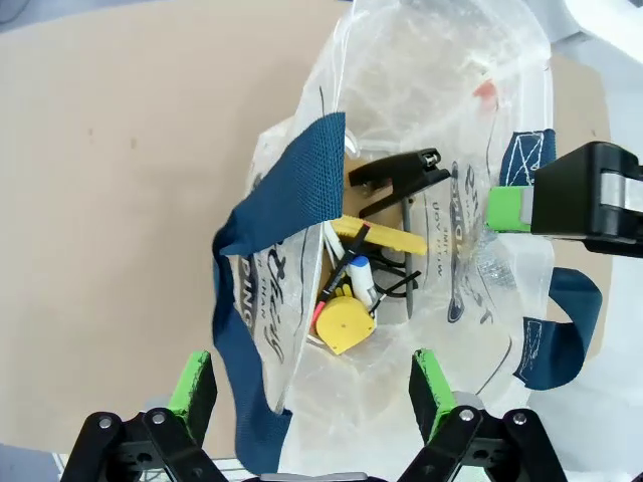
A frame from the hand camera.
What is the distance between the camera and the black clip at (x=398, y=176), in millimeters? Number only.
333

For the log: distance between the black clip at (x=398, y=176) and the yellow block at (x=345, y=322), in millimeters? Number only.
167

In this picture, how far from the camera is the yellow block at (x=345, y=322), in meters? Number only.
0.391

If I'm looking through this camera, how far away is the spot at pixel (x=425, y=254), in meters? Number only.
0.406

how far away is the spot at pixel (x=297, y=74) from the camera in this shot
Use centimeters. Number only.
39.3

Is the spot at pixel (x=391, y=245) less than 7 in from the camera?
No

